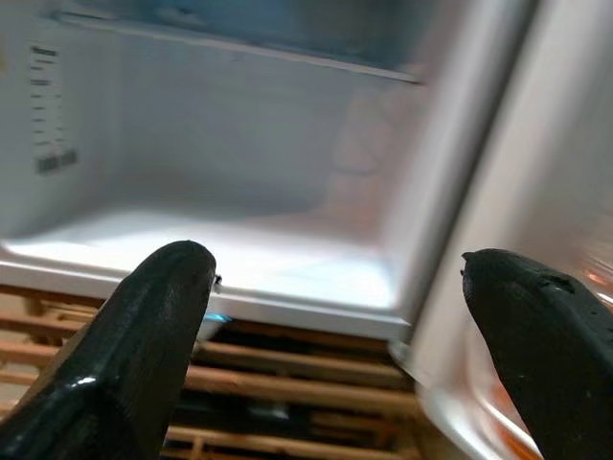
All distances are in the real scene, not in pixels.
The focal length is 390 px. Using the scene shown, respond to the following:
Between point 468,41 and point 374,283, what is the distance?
215 mm

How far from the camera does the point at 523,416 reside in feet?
0.25

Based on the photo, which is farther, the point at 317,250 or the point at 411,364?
the point at 317,250

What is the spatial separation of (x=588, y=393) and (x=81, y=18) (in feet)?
1.55

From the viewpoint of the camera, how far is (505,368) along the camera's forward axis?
8.4cm

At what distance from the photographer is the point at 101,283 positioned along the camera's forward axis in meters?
0.34

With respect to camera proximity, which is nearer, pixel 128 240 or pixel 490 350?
pixel 490 350

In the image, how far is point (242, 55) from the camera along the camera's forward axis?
44.0cm

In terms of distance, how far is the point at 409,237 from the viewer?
0.33 m

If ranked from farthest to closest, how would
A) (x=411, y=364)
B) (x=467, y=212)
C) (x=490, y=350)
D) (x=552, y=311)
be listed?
(x=411, y=364), (x=467, y=212), (x=490, y=350), (x=552, y=311)

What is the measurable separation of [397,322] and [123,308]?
305 millimetres

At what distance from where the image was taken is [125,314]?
6.4cm

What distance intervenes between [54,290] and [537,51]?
15.89 inches

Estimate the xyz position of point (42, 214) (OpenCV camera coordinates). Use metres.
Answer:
(-0.254, -0.011, 0.375)

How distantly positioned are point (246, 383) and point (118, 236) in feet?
0.66

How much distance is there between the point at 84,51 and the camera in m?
0.40

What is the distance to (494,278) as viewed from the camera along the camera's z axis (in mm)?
86

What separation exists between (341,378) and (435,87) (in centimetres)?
25.3

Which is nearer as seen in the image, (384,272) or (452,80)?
(452,80)

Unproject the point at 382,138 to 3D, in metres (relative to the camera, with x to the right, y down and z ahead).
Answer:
(0.096, -0.105, 0.467)

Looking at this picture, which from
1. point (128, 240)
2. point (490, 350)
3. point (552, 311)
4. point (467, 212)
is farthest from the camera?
point (128, 240)

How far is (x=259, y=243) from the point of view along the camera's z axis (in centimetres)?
41.0

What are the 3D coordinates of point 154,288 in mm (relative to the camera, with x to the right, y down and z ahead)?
(-27, 12, 71)
